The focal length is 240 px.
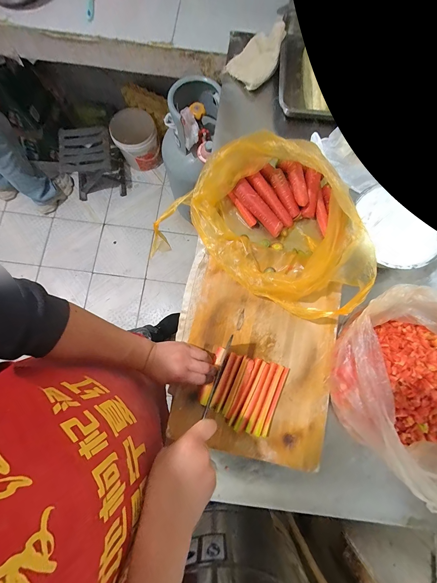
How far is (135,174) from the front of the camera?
1493mm

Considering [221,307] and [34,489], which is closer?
[34,489]

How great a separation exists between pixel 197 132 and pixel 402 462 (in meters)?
0.986

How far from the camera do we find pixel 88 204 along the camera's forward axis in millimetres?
1497

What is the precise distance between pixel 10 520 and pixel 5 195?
1.862 meters

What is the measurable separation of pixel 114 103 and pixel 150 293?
101.6cm

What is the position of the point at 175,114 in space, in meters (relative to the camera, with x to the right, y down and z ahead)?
(-0.148, -0.607, 0.820)

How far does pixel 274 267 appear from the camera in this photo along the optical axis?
551 millimetres

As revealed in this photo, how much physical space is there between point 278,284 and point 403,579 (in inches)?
30.23

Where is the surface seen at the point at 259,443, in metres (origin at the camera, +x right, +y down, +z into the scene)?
(0.081, 0.303, 0.477)

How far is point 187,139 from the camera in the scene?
844mm

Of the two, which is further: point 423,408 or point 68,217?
point 68,217

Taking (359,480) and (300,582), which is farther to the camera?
(300,582)

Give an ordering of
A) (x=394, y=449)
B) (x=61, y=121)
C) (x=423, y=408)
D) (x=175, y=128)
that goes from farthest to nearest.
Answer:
(x=61, y=121) → (x=175, y=128) → (x=423, y=408) → (x=394, y=449)

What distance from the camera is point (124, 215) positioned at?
4.738ft

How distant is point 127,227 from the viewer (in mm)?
1439

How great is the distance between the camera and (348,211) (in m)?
0.461

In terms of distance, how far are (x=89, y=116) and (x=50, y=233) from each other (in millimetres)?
699

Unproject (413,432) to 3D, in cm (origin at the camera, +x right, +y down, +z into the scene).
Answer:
(36.9, 26.7, 45.3)

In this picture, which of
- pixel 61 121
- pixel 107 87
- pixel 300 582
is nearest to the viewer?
pixel 300 582

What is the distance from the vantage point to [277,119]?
2.276 ft

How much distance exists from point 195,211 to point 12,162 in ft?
3.881

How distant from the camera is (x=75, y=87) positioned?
1.092 m
